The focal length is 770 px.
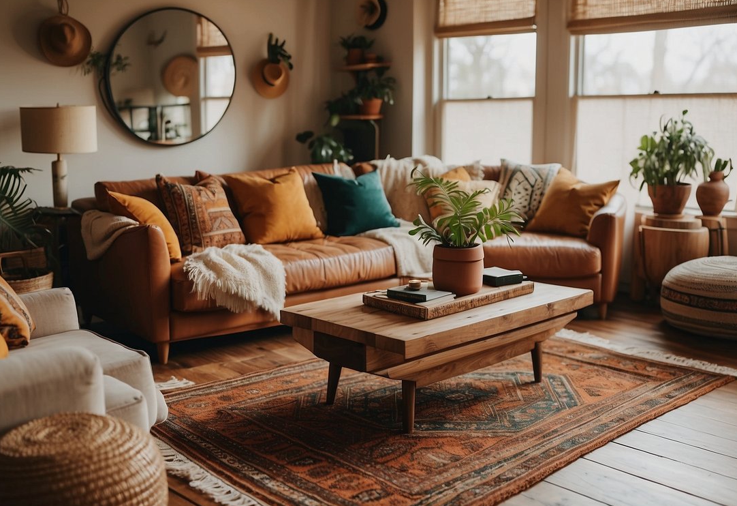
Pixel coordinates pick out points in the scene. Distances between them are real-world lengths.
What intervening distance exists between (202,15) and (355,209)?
1860mm

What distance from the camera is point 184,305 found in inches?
147

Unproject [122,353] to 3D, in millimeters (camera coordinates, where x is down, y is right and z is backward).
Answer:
(328, -805, -2510)

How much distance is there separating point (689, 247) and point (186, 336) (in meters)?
2.95

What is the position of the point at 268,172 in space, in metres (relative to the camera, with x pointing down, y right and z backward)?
(-0.51, -0.64, -4.90)

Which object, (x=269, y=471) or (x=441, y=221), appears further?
(x=441, y=221)

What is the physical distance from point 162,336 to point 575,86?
3400mm

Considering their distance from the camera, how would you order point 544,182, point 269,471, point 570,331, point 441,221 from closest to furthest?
point 269,471
point 441,221
point 570,331
point 544,182

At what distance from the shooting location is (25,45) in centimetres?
459

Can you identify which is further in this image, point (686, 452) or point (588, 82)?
point (588, 82)

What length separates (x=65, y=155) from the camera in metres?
4.84

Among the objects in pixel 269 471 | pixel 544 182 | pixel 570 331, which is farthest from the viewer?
pixel 544 182

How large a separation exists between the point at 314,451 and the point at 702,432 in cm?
146

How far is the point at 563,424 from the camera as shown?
2.96 meters

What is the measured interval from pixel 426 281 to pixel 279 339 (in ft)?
3.68

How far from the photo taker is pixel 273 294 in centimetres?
396

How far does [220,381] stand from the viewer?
3503 mm

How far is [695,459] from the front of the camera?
265 centimetres

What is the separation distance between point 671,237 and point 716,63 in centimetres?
116

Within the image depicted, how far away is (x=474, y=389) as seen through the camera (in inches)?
133

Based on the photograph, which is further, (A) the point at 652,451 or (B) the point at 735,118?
(B) the point at 735,118

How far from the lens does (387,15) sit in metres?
6.07

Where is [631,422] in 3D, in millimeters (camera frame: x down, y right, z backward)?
(654, 1014, -2974)
